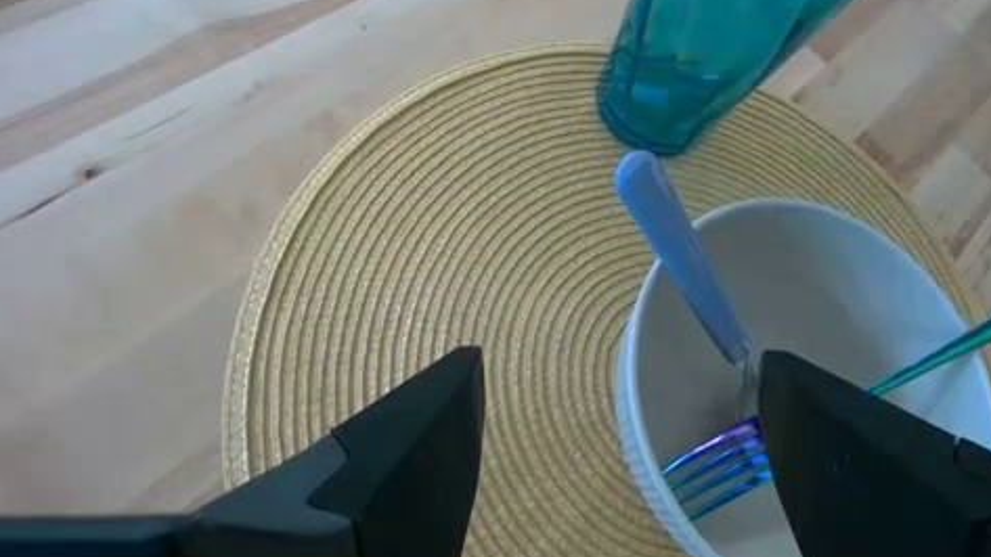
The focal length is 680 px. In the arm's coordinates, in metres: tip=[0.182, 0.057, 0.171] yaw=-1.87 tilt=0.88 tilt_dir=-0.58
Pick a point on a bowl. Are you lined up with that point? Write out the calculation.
Bowl: at (904, 313)
Going straight down, the gripper lands at: (446, 530)
Gap right in the image ≈ 0.191 m
Gap up in the image ≈ 0.091 m
Image right, in the arm's axes = (cos(yaw), sin(yaw)) = (cos(-1.87), sin(-1.87)) = (-0.295, -0.956)
Image up, in the arm's axes = (-sin(yaw), cos(yaw)) = (0.956, -0.295)
Move = gap right × image right + gap up × image up = 0.191 × (-0.295, -0.956) + 0.091 × (0.956, -0.295) = (0.031, -0.209) m
New position = tip + move = (0.182, 0.057) + (0.031, -0.209) = (0.213, -0.152) m
Length of the move = √(0.031² + (-0.209)²) = 0.211 m
Lined up (within 0.02 m)? 0.211 ≥ 0.02, so no
